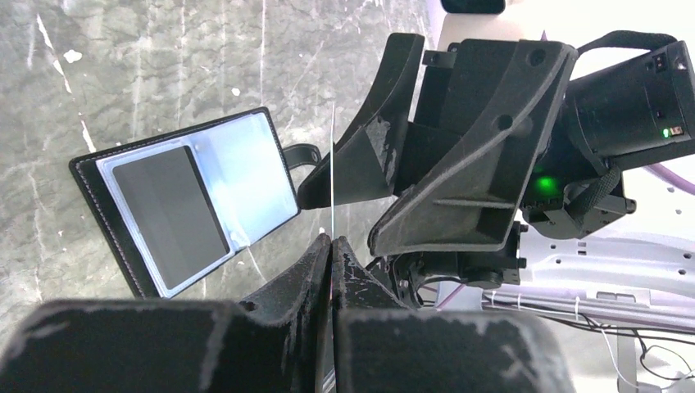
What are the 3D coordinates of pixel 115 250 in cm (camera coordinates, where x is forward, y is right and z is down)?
(21.2, -14.0, 3.1)

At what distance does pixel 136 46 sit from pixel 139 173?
0.280ft

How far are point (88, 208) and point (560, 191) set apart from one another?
12.85 inches

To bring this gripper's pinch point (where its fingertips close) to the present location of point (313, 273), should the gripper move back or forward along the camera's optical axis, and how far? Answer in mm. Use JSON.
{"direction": "back", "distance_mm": 51}

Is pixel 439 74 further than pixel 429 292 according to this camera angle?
No

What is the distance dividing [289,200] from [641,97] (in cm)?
26.2

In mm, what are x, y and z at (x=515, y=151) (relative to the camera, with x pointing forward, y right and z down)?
(174, 83, -24)

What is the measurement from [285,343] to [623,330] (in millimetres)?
827

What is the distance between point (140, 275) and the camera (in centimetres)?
22.1

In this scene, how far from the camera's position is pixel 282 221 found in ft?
1.04

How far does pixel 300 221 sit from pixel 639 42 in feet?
0.94

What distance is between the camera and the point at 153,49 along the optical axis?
240 mm

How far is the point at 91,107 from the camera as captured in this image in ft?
0.69

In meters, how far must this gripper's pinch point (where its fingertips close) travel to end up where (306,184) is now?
0.04

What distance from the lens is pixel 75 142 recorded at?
202mm

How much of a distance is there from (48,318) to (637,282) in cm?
50.9

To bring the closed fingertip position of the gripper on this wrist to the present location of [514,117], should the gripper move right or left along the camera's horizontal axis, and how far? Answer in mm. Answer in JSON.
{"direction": "right", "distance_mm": 80}

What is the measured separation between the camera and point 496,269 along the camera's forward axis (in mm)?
437

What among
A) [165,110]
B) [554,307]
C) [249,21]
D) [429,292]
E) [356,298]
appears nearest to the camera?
[356,298]

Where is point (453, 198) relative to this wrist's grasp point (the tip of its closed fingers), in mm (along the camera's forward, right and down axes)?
(17, 56, -17)

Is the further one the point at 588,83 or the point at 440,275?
the point at 440,275

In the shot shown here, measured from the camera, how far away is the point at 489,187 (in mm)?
182

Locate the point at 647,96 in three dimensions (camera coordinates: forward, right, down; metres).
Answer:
(0.200, 0.171, -0.059)

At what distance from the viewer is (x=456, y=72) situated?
0.19 m

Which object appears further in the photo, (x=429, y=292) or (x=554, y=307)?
(x=554, y=307)

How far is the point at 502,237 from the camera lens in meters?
0.18

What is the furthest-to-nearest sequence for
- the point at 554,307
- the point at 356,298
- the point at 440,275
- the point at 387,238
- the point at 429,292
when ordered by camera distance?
the point at 554,307 → the point at 429,292 → the point at 440,275 → the point at 387,238 → the point at 356,298
